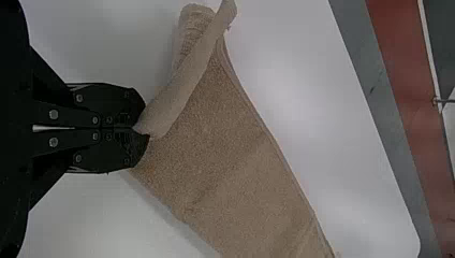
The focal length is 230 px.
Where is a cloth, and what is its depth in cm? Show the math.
Position in the image: (213, 168)
Edges: (138, 179), (266, 128)
Size in the image = sqrt((266 - 138)**2 + (179 - 128)**2) = 138 px
Physical size ~ 18.6 cm
Depth = focal length * physical size / size in the image = 230 * 18.6 / 138 = 31.0 cm
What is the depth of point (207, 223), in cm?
31.6
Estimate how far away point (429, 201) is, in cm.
312.3
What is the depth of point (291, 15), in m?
0.343
